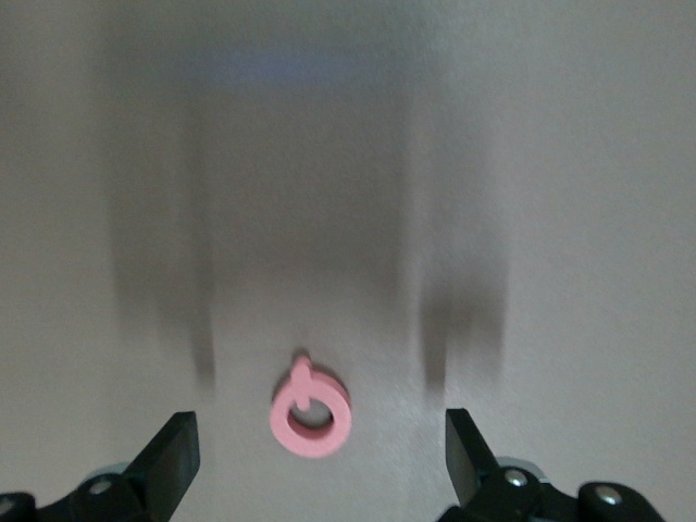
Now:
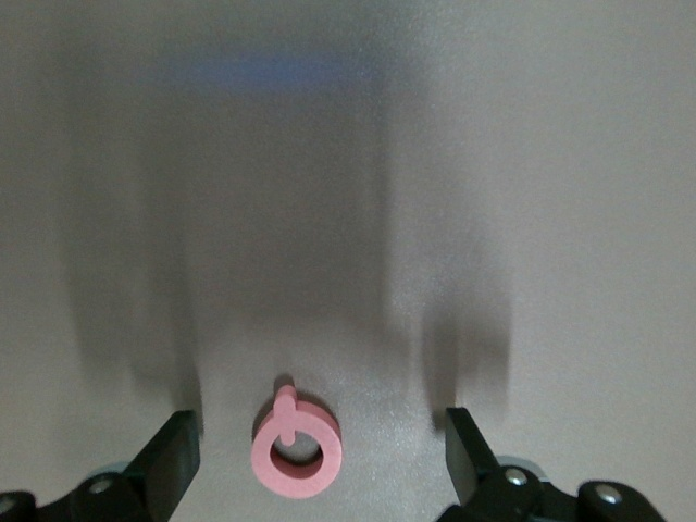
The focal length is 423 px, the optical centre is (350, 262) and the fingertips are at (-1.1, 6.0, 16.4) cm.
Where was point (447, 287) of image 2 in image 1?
[451, 273]
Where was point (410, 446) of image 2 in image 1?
[413, 416]
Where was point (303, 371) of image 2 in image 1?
[318, 344]
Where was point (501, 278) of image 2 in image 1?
[501, 267]
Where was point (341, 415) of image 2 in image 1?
[351, 386]
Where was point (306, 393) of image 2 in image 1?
[320, 364]
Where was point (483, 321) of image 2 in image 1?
[483, 305]
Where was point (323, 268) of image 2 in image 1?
[339, 253]
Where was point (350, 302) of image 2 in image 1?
[362, 285]
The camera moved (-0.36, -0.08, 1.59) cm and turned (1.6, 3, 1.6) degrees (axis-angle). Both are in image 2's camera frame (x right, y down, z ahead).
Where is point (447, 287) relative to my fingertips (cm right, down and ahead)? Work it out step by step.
Same point in image 1: (451, 273)
Lens distortion: small
Without the rotation = (451, 273) rotated by (-1.6, -3, -1.6) degrees = (428, 282)
Disparity in x = 428 - 447 = -19 px
Pixels from centre = 428 - 350 = 78 px
Depth = (focal length * move right - pixels from centre * move ahead) / disparity = (423 * (-0.36) - 78 * 1.59) / (-19) = (-152.28 - 124.02) / (-19) = -276.3 / (-19) = 14.5 cm
Right of the camera = (x - centre x) * depth / focal length = (447 - 350) * 14.5 / 423 = 3.3 cm
Down from the camera = (y - centre y) * depth / focal length = (287 - 262) * 14.5 / 423 = 0.9 cm
Offset = (right, down, depth) - fingertips = (3.3, 0.9, 14.5) - (-1.1, 6.0, 16.4) = (4.4, -5.1, -1.9) cm
Is that point where the fingertips would close? no
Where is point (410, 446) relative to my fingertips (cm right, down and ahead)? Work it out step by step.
Same point in image 1: (413, 416)
Lens distortion: small
Without the rotation = (413, 416) rotated by (-1.6, -3, -1.6) degrees = (396, 427)
Disparity in y = 427 - 446 = -19 px
Pixels from centre = 427 - 262 = 165 px
Depth = (focal length * move down - pixels from centre * move ahead) / disparity = (423 * (-0.08) - 165 * 1.59) / (-19) = (-33.84 - 262.35) / (-19) = -296.19 / (-19) = 15.6 cm
Right of the camera = (x - centre x) * depth / focal length = (410 - 350) * 15.6 / 423 = 2.2 cm
Down from the camera = (y - centre y) * depth / focal length = (446 - 262) * 15.6 / 423 = 6.8 cm
Offset = (right, down, depth) - fingertips = (2.2, 6.8, 15.6) - (-1.1, 6.0, 16.4) = (3.3, 0.8, -0.8) cm
Is that point where the fingertips would close? maybe
